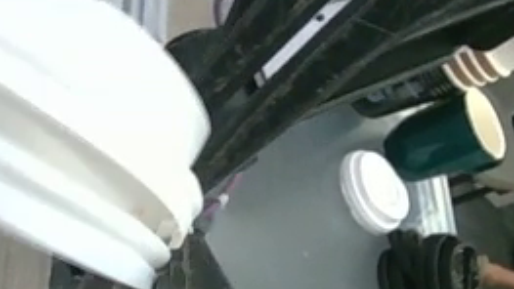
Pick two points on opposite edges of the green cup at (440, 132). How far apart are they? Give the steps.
Actual size: about 8.0 cm
Edges: (430, 106), (457, 173)
Size in the image = sqrt((457 - 430)^2 + (173 - 106)^2) = 72 px
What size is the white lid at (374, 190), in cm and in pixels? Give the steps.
Actual size: about 8.8 cm
Edges: (359, 152), (390, 230)
Size in the image = sqrt((390 - 359)^2 + (230 - 152)^2) = 84 px
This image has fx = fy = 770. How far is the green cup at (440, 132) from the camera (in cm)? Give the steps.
Distance = focal length * actual size / size in the image = 770 * 8.0 / 72 = 85.6 cm
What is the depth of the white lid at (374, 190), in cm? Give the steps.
Distance = focal length * actual size / size in the image = 770 * 8.8 / 84 = 80.7 cm
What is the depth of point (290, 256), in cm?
68.6
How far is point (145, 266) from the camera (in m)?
0.114
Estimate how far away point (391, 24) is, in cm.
12.7
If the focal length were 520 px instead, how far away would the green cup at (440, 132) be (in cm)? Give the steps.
Distance = focal length * actual size / size in the image = 520 * 8.0 / 72 = 57.8 cm
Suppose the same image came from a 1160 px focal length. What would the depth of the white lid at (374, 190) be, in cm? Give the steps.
Distance = focal length * actual size / size in the image = 1160 * 8.8 / 84 = 121.5 cm
